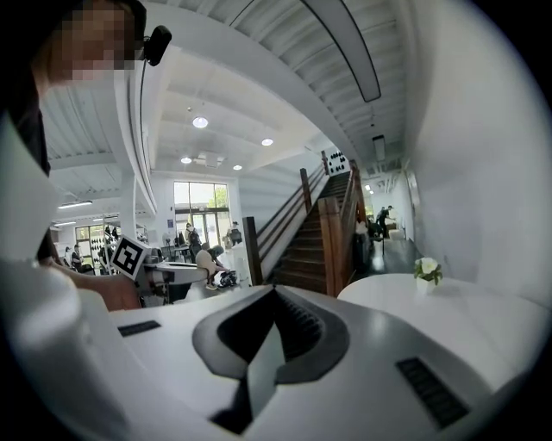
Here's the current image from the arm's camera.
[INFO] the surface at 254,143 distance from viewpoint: 5.63 m
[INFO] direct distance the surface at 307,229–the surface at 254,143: 5.17 m
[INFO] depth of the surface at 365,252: 2.07 m
